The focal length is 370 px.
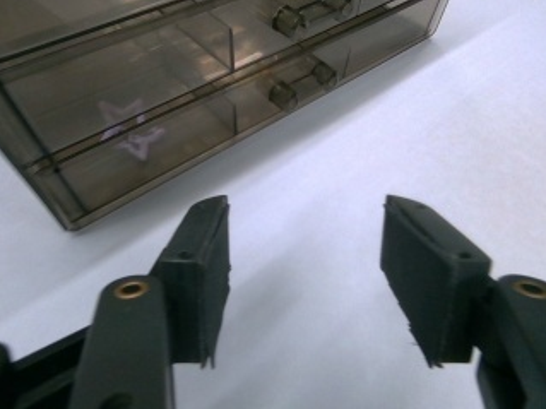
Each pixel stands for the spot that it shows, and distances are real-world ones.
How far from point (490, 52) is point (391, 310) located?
0.19 metres

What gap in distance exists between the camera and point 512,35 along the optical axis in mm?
244

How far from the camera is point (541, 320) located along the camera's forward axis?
0.06 m

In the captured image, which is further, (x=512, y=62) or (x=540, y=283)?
(x=512, y=62)

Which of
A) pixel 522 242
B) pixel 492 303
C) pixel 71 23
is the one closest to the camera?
pixel 492 303

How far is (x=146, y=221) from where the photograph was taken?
0.15 m

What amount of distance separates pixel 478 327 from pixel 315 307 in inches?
2.75

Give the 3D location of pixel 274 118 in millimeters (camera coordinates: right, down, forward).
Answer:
(1, -42, 182)

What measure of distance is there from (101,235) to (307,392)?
0.315ft

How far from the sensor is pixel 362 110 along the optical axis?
0.20 meters

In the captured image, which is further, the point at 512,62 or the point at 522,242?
the point at 512,62

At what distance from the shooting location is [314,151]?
17.6 cm

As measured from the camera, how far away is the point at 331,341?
5.07 inches

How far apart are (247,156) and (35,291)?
0.327 feet

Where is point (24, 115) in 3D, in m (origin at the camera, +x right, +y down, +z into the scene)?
(-0.070, -0.025, 0.103)

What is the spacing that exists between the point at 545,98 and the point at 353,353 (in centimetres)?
18.5

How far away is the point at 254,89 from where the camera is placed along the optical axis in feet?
0.52

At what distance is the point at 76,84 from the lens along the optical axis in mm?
107

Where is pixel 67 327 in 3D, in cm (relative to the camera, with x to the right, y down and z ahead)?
(-7.1, 4.2, 12.6)

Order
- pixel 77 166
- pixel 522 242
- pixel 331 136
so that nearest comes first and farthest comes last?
pixel 77 166
pixel 522 242
pixel 331 136

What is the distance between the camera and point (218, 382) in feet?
0.39

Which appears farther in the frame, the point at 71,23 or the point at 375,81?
the point at 375,81

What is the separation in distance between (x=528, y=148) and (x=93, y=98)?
0.646 feet
